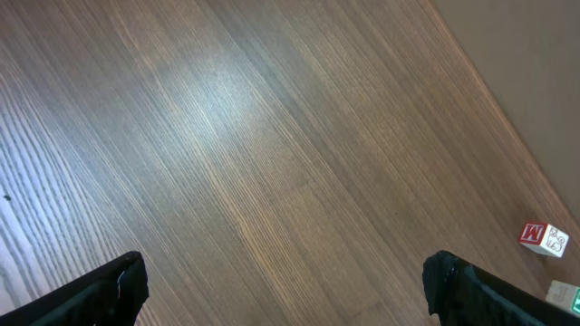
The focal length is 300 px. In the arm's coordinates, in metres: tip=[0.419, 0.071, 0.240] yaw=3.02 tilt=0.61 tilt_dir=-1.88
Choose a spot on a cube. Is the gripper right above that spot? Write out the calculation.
Cube: pixel (542, 238)
Going straight down, the gripper lands at: (262, 223)
Gap right in the picture ≈ 0.333 m
Gap up in the picture ≈ -0.016 m
Picture right, in the arm's axes = (cos(yaw), sin(yaw)) = (cos(3.02), sin(3.02)) = (-0.993, 0.121)
Picture up, in the arm's axes = (-sin(yaw), cos(yaw)) = (-0.121, -0.993)
Move = gap right * picture right + gap up * picture up = 0.333 * (-0.993, 0.121) + (-0.016) * (-0.121, -0.993) = (-0.329, 0.056) m
New position = tip + move = (0.419, 0.071) + (-0.329, 0.056) = (0.090, 0.127) m
Length of the move = sqrt((-0.329)^2 + 0.056^2) = 0.334 m
Lined up (within 0.02 m)? 0.334 >= 0.02, so no
